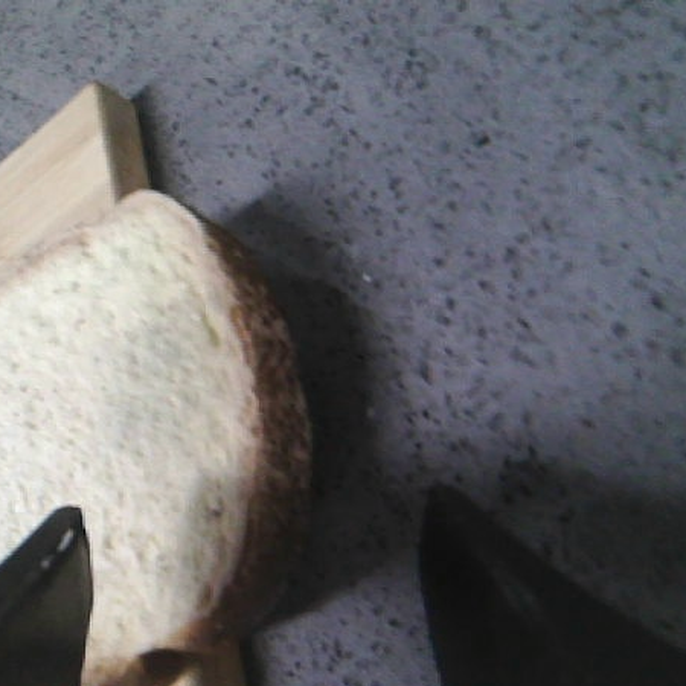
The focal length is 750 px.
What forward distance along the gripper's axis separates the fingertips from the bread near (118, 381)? ~4.8 centimetres
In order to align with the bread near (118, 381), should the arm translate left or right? Left
